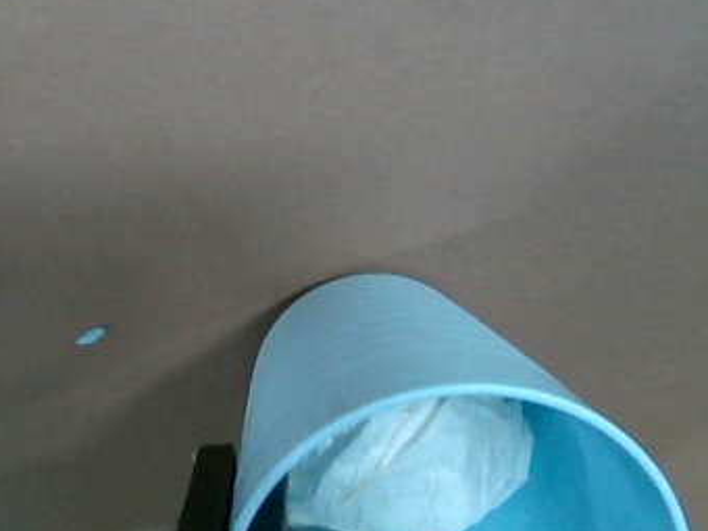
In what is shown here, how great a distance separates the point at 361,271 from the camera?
0.202 metres

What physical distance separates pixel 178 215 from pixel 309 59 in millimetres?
49

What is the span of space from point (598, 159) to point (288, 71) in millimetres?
77

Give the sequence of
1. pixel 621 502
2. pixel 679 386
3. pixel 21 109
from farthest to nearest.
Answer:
1. pixel 679 386
2. pixel 21 109
3. pixel 621 502

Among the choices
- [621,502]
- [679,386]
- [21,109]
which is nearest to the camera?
[621,502]

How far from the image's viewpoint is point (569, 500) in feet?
0.599

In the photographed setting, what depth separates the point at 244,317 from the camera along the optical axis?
20.4cm

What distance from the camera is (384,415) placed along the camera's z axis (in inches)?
7.21

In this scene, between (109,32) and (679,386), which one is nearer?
(109,32)

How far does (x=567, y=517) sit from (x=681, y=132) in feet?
0.304

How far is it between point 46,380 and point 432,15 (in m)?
0.133

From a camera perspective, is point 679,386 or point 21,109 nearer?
point 21,109

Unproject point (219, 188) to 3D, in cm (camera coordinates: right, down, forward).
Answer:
(-3.3, -1.9, 19.3)

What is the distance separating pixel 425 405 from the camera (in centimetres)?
18.8

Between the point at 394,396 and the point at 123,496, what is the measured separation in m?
0.122

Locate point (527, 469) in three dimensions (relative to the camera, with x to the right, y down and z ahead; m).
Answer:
(0.040, 0.047, 0.197)

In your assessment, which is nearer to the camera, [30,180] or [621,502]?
[621,502]

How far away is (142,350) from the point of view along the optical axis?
20.5 centimetres

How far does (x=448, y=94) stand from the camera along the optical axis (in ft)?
0.620

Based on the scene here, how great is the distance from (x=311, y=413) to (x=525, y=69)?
10.1 centimetres

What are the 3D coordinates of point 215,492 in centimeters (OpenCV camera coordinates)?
(-2.4, 3.9, 14.2)

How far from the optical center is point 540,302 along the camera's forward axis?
8.18 inches

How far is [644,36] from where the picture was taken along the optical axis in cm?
18.7
